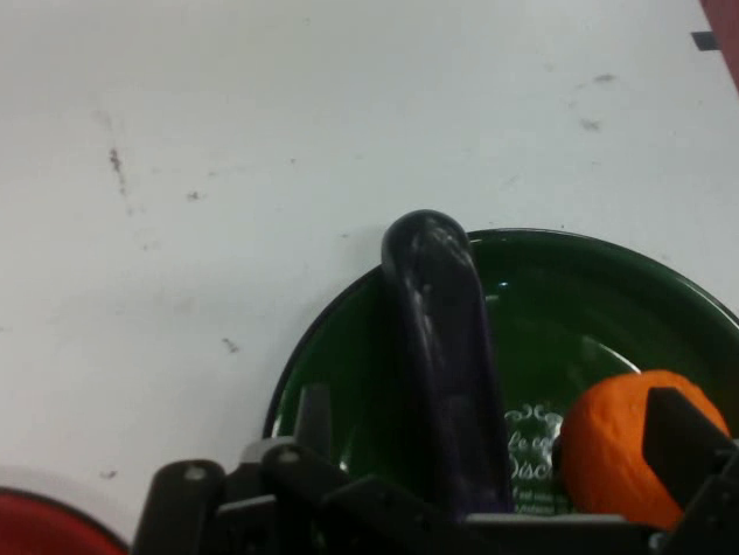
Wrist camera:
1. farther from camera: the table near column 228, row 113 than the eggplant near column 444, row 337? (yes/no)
Yes
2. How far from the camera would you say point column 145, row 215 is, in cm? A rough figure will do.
40 centimetres
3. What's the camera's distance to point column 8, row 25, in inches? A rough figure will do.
20 inches
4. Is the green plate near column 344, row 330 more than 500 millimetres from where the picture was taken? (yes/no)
No
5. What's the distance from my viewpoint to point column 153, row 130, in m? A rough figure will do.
0.44 metres
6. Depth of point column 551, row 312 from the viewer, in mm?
345 millimetres
